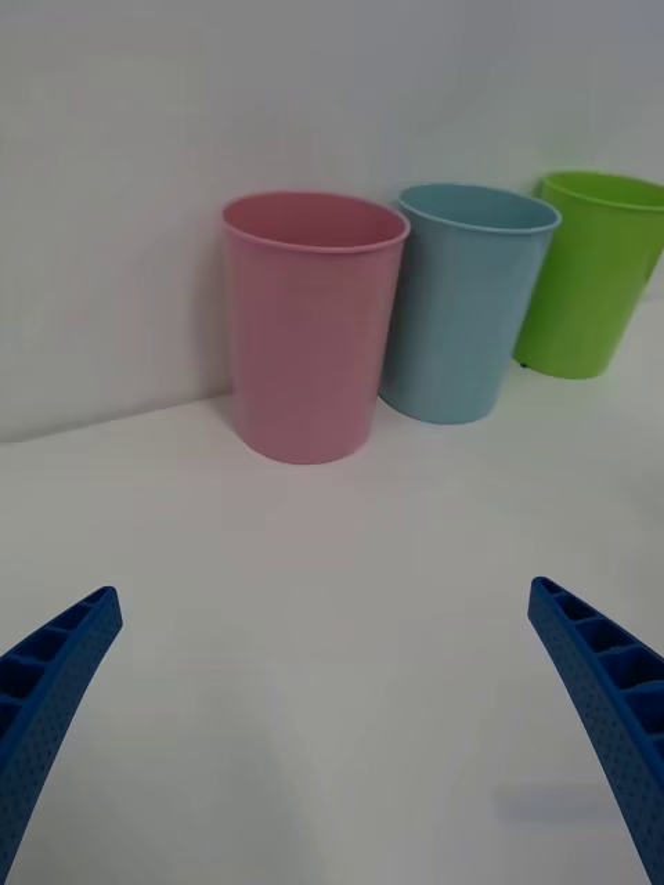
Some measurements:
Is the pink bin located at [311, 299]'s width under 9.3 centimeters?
nope
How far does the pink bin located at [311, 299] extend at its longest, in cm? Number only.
26.4
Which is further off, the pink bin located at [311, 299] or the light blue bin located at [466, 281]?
light blue bin
